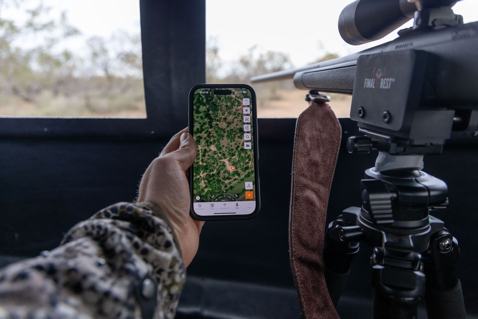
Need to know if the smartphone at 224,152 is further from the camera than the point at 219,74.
no
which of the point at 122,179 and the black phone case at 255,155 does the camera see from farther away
the point at 122,179
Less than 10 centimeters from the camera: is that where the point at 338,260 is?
no
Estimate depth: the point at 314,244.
about 13.5 inches
